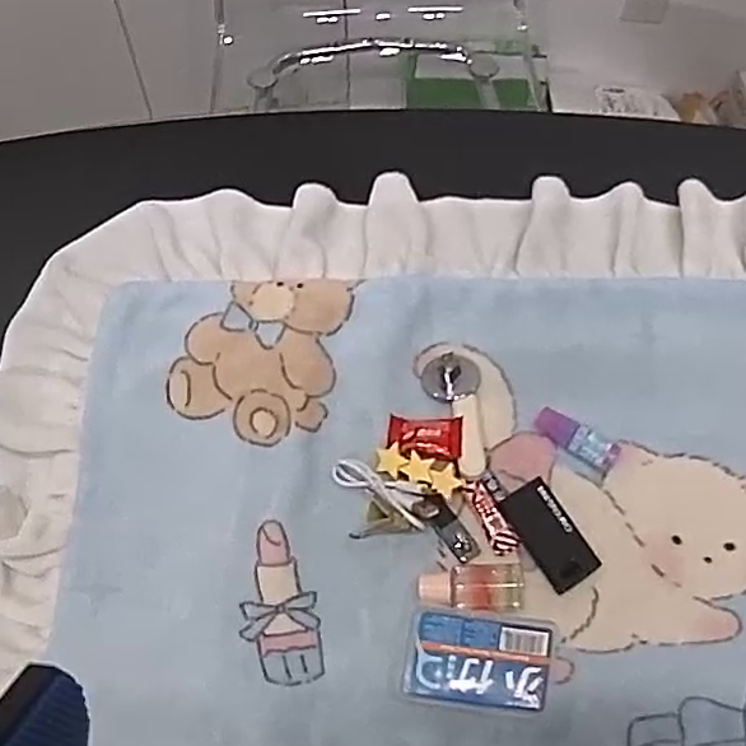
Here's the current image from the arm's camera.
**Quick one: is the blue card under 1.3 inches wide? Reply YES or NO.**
NO

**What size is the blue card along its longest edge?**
About 3.0 inches

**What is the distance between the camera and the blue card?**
About 16.3 inches

